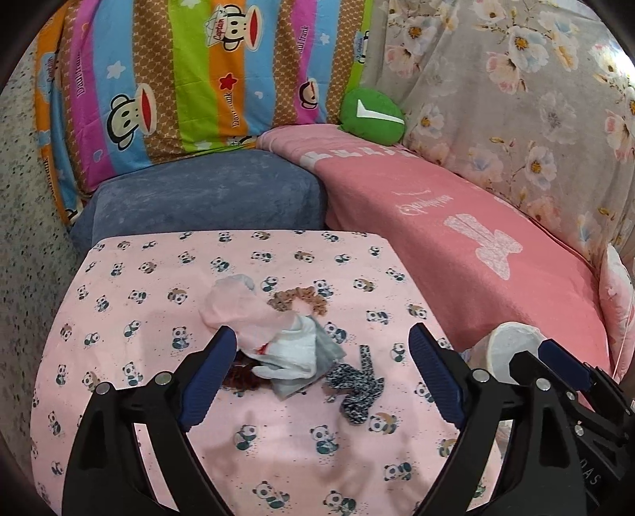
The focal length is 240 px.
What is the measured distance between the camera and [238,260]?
392mm

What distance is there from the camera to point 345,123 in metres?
1.087

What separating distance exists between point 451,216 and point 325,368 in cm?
52.7

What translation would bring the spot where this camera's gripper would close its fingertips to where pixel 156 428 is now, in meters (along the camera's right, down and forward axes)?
(-0.049, 0.015, -0.084)

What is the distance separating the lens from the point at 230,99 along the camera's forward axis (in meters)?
0.690

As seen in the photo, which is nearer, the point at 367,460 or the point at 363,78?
the point at 367,460

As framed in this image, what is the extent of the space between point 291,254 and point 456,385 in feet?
1.239

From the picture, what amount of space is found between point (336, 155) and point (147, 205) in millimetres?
601

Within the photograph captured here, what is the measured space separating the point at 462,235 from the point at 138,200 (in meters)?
0.807

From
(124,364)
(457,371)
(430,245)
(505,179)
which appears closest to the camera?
(457,371)

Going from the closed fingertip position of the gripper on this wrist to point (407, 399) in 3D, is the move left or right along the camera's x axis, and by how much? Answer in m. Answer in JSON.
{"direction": "right", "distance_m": 0.105}

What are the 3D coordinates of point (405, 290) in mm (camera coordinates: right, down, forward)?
(143, 53, 406)

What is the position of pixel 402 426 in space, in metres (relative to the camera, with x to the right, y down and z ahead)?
(0.093, 0.194, 0.227)

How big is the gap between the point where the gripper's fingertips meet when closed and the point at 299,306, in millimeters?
219

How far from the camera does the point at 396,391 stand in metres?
0.262

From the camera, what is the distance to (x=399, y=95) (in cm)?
101.2

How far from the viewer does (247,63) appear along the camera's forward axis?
2.025 feet

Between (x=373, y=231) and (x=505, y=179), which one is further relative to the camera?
(x=505, y=179)

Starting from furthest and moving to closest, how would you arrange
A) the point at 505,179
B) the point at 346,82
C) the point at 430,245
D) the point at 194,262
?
the point at 346,82 > the point at 505,179 > the point at 430,245 > the point at 194,262

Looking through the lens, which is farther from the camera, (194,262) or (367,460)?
(194,262)

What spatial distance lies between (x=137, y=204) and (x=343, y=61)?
1036 millimetres

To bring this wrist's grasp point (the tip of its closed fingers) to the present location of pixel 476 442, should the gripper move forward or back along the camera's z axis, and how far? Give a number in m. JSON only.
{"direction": "back", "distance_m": 0.088}

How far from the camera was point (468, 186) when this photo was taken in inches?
33.27

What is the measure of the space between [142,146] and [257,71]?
0.481m

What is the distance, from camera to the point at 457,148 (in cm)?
91.6

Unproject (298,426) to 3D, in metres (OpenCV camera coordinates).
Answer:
(-0.026, 0.178, 0.216)

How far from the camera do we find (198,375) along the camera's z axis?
2.94 inches
